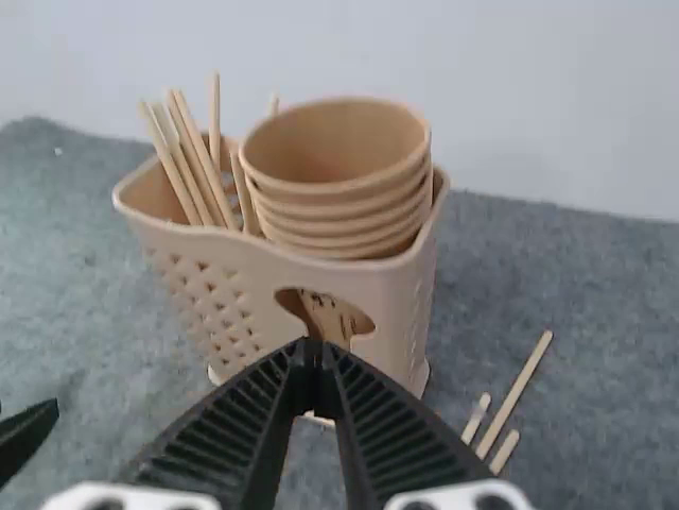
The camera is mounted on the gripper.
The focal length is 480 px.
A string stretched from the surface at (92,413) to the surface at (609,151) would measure 444 millimeters.
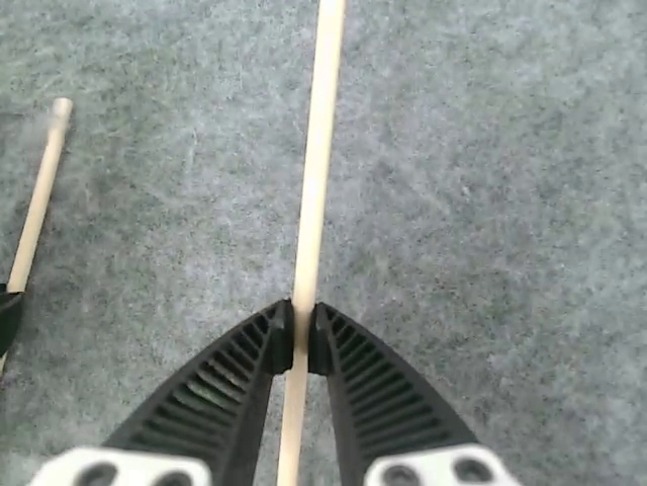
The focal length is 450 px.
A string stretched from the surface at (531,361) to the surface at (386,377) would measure 80 millimeters.
